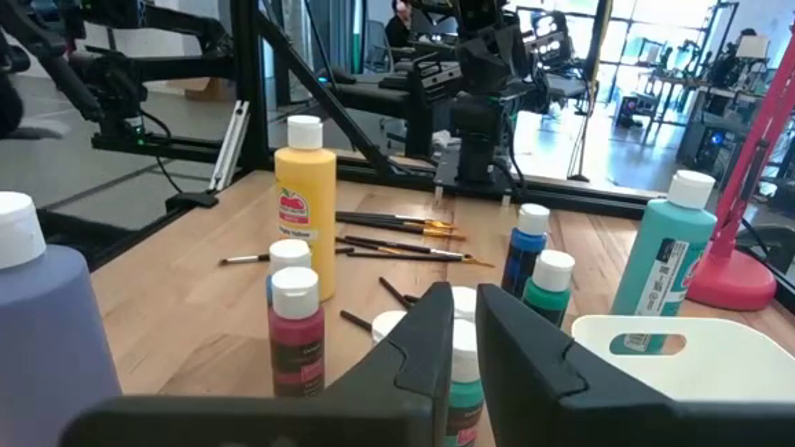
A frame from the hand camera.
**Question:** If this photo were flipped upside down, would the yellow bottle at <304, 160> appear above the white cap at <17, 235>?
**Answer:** No

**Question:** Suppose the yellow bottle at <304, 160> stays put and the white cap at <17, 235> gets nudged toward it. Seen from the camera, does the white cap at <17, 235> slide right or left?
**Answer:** Right

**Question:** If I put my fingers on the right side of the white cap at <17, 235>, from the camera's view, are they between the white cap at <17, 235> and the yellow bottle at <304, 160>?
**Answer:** Yes

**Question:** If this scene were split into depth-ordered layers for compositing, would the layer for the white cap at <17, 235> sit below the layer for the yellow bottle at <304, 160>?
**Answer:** No

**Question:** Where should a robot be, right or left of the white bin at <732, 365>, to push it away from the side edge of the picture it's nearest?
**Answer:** Right

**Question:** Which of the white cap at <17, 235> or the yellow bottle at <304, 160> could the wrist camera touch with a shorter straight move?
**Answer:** The white cap

